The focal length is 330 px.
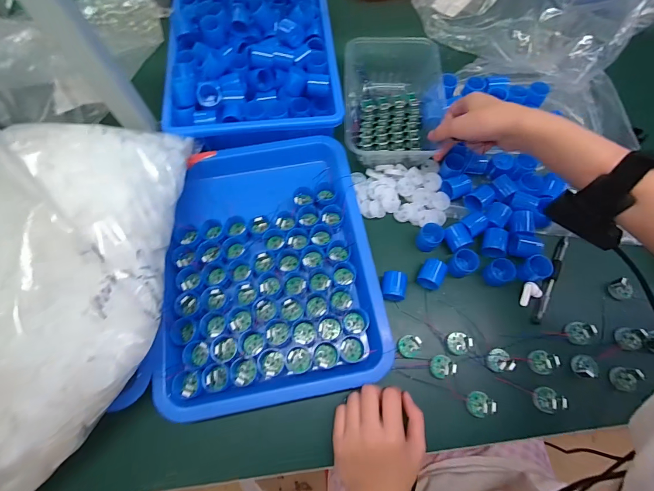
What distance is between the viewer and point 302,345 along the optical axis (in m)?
0.371

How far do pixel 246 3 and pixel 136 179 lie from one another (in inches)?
14.00

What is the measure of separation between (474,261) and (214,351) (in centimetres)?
33.0

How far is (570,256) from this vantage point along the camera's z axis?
426 mm

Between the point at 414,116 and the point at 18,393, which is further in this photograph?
the point at 414,116

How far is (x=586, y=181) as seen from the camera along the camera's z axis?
11.83 inches

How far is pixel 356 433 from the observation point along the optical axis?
325 millimetres

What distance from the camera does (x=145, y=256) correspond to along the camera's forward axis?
1.048 feet

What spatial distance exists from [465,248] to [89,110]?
600 mm

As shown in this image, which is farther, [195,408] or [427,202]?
[427,202]

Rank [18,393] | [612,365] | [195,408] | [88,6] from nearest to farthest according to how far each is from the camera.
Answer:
[18,393] → [195,408] → [612,365] → [88,6]

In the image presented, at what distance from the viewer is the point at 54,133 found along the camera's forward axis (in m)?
0.325

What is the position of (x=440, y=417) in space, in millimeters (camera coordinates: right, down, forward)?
(145, 219, 415)

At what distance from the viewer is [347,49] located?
0.490m

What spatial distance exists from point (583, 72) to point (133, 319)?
67.6cm

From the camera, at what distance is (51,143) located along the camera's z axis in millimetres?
311

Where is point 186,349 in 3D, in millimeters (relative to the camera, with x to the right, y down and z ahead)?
(-157, 116, 363)

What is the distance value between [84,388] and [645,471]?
445mm

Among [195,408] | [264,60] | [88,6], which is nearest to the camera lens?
[195,408]

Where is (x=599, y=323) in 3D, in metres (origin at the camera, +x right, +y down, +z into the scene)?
(0.343, 0.097, 0.410)

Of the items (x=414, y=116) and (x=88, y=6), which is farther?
(x=88, y=6)

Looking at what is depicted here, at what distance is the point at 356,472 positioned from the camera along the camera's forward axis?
322 mm

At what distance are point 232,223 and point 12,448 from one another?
11.24 inches
